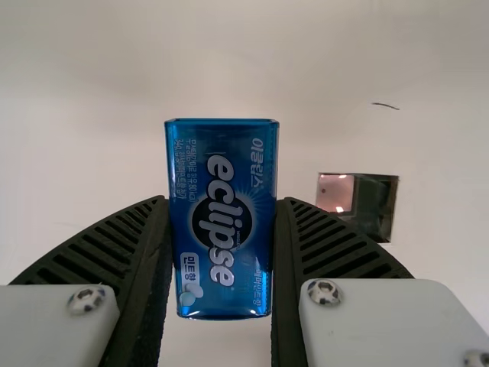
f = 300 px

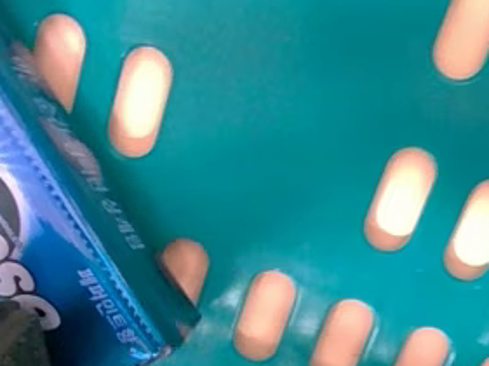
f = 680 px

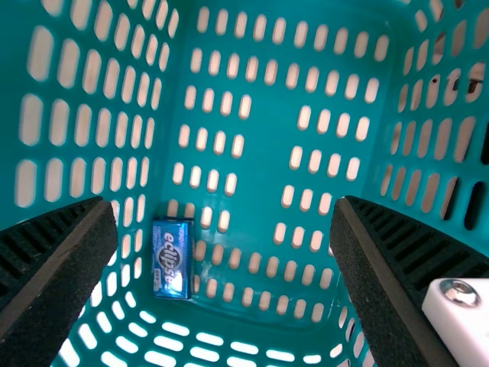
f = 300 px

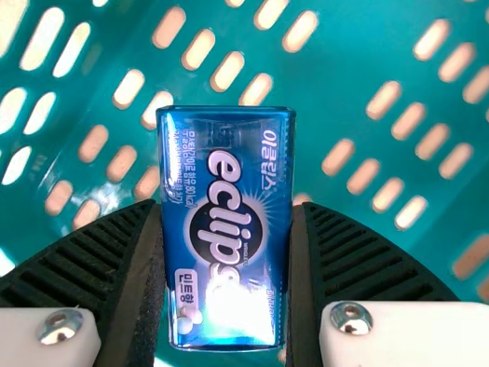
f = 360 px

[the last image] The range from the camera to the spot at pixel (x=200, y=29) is 18 centimeters.
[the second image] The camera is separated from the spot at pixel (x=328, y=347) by 15 centimeters.
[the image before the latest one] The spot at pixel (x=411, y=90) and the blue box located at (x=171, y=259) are 25 centimeters apart.
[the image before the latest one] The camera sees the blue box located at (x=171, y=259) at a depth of 28 centimeters.
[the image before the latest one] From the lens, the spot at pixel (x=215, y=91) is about 28 centimeters away.
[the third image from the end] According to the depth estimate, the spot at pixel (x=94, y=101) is 15 centimeters from the camera.
